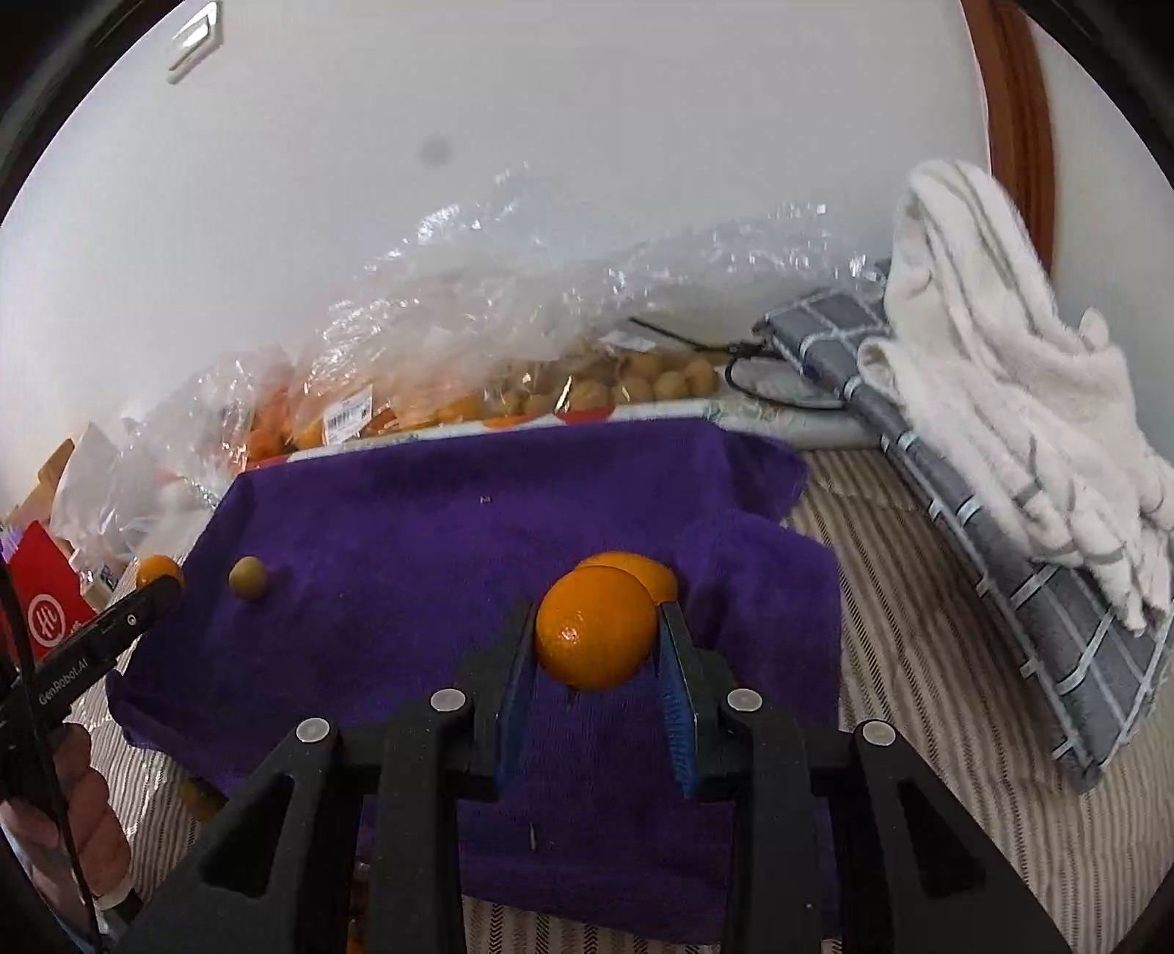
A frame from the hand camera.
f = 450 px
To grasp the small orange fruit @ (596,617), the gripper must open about 2.9 cm.
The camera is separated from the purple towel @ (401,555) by 22.7 cm.
